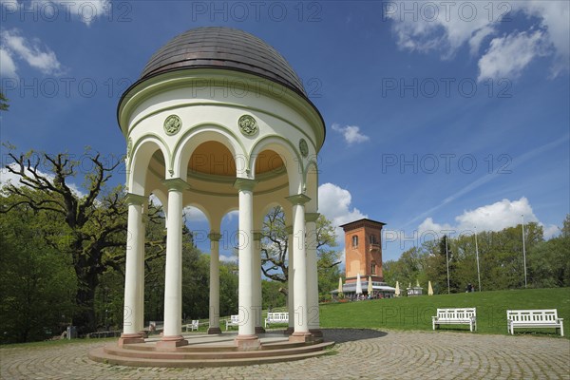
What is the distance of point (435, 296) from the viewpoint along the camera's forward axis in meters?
34.2

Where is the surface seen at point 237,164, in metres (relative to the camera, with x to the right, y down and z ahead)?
(-1.44, -0.75, 12.34)

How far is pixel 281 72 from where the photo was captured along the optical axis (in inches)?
556

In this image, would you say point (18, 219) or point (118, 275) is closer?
point (18, 219)

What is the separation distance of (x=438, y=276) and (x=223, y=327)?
41.4 meters

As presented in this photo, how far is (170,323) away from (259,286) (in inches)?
268

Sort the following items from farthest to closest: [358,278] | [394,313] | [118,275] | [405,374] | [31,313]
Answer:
[358,278], [118,275], [394,313], [31,313], [405,374]

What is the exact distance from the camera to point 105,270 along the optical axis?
79.3 feet

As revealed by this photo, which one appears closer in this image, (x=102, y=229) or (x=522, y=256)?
(x=102, y=229)

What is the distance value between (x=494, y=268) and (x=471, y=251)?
22.8 feet

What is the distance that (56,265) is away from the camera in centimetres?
2011

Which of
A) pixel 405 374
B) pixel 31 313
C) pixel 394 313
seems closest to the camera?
pixel 405 374

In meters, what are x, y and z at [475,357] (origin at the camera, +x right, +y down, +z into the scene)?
(4.81, 4.23, 10.40)

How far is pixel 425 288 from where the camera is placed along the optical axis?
6756cm

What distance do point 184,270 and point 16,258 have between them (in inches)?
1054

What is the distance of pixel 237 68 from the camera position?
40.3ft

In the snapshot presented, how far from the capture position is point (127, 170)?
13.8 m

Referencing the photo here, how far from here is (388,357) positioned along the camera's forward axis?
35.1ft

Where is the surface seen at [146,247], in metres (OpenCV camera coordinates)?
(-10.23, 4.25, 30.48)

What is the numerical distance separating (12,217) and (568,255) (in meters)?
55.4

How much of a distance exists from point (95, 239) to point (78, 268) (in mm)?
1806

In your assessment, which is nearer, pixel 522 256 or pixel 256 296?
pixel 256 296

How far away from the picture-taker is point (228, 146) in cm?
1249
